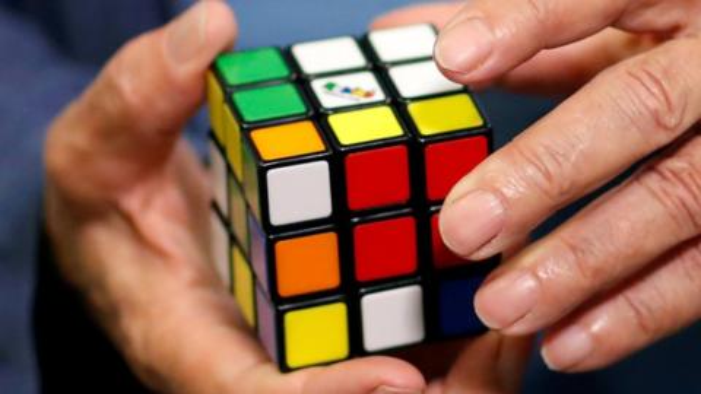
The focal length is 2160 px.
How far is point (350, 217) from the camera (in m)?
0.514
